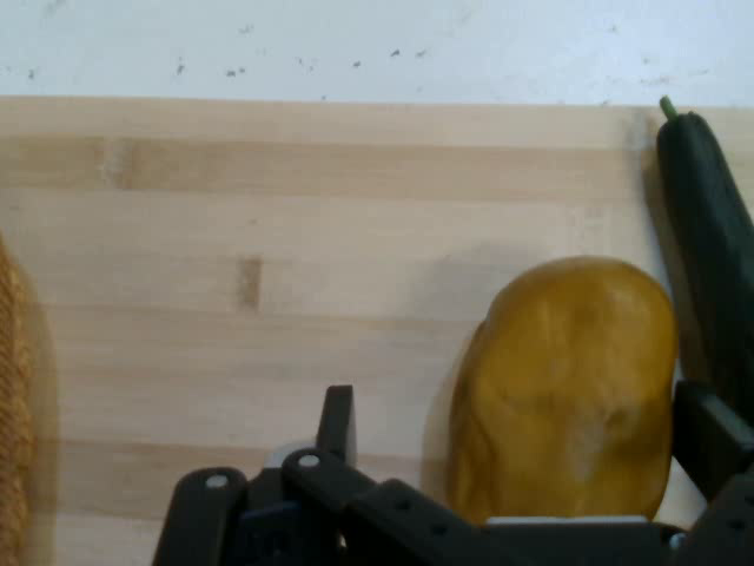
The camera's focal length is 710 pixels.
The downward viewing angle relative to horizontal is 67°.
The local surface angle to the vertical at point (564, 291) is 61°.
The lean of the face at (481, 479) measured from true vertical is 34°.
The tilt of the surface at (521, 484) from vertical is 62°.
